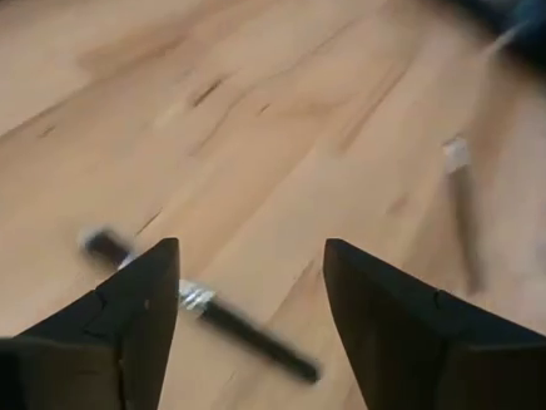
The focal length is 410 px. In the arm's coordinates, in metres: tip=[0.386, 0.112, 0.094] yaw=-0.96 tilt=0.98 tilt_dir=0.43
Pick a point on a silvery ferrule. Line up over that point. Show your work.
Silvery ferrule: pixel (195, 296)
Going straight down, the gripper lands at: (183, 351)
Offset right in the image ≈ 0.005 m
Offset up in the image ≈ 0.027 m
Image right, in the arm's axes = (cos(yaw), sin(yaw)) = (cos(-0.96), sin(-0.96)) = (0.574, -0.819)
Image up, in the arm's axes = (-sin(yaw), cos(yaw)) = (0.819, 0.574)
Move = offset right × image right + offset up × image up = 0.005 × (0.574, -0.819) + 0.027 × (0.819, 0.574) = (0.025, 0.011) m
Goal = tip + move = (0.386, 0.112) + (0.025, 0.011) = (0.411, 0.123) m
Length of the move = √(0.025² + 0.011²) = 0.027 m
Lined up before moving (within 0.02 m)? 0.027 ≥ 0.02, so no
